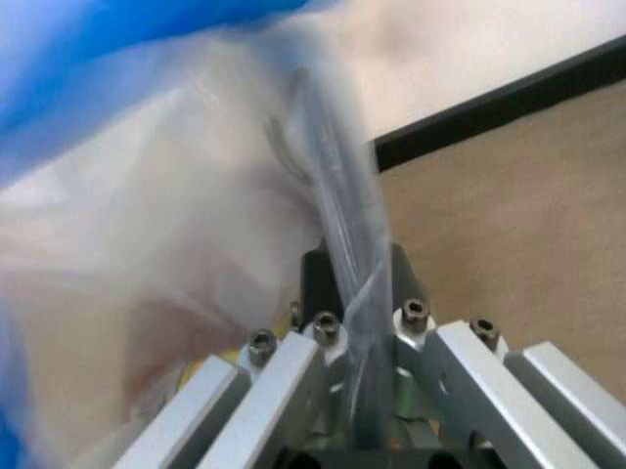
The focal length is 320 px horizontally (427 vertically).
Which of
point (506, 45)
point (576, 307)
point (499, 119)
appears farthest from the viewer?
point (499, 119)

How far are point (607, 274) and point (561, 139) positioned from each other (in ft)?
0.465

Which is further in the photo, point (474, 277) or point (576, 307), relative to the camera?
point (474, 277)

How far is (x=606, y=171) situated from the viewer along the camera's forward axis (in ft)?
1.198

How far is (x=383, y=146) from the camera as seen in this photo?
18.73 inches

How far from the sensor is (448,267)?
0.405 meters

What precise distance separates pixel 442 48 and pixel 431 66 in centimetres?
2.0

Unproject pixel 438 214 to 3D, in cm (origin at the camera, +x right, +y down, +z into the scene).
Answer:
(17.8, -2.3, 43.8)

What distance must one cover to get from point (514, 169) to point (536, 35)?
11.9cm

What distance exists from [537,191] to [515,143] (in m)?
0.063

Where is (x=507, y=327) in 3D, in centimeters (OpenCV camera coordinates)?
(22.0, 7.6, 35.1)

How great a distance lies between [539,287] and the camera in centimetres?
35.1

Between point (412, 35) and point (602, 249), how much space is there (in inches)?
10.72

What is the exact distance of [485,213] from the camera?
0.410m

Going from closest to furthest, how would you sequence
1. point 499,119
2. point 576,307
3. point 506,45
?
point 576,307, point 506,45, point 499,119

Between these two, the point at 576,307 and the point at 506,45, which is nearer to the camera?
the point at 576,307

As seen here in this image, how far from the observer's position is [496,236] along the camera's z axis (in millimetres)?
392

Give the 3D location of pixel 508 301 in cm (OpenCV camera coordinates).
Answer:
(22.7, 5.6, 36.0)

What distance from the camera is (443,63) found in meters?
0.392

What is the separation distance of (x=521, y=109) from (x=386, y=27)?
0.691 ft

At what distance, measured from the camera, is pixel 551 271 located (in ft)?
1.155

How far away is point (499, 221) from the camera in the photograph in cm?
39.8

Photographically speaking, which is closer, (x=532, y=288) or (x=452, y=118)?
(x=532, y=288)
